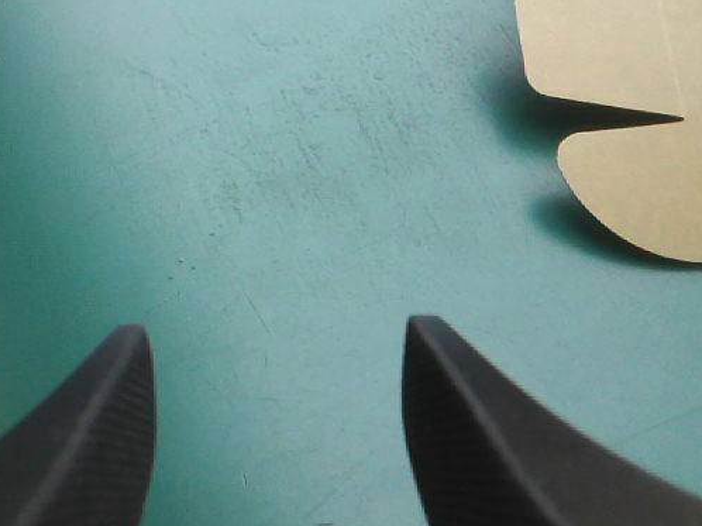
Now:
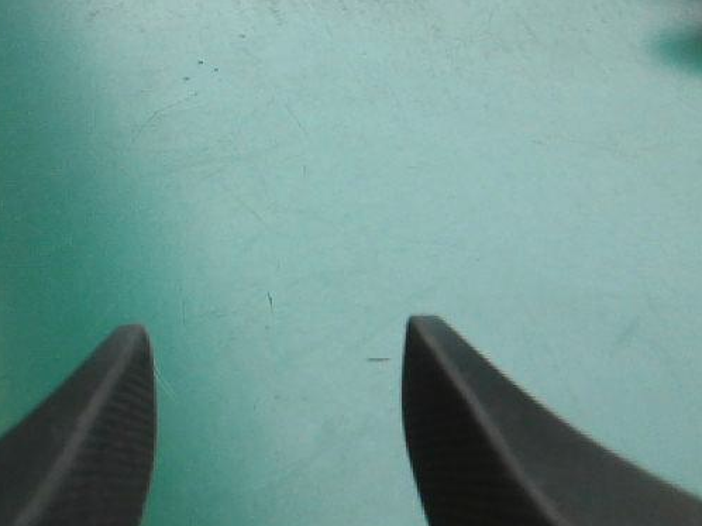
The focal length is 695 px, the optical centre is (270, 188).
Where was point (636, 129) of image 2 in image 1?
[512, 314]
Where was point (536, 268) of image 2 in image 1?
hidden
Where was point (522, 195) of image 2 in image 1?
hidden
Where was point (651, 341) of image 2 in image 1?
hidden
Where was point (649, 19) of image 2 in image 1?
[525, 209]
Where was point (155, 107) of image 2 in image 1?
[147, 307]
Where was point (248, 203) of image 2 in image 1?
[225, 394]
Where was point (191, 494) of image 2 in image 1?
out of view
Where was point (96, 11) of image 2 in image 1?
[93, 214]
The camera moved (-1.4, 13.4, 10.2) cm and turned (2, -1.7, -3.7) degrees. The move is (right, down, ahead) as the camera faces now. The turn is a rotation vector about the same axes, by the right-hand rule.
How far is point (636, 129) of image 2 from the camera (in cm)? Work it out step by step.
In image 1: (512, 314)
Lens distortion: small
Corrected for the turn = (512, 314) rotated by (-2, 1.7, 3.7) degrees = (528, 357)
Disparity in y = 357 - 129 = 228 px
Pixels from centre = 357 - 188 = 169 px
Depth = (focal length · move down - pixels from centre · move ahead) / disparity = (695 · 13.4 - 169 · 10.2) / 228 = (9313 - 1723.8) / 228 = 7589.2 / 228 = 33.3 cm
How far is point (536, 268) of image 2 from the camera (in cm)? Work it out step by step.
In image 1: hidden, so can't triangulate
Estimated depth ≈ 29.8 cm
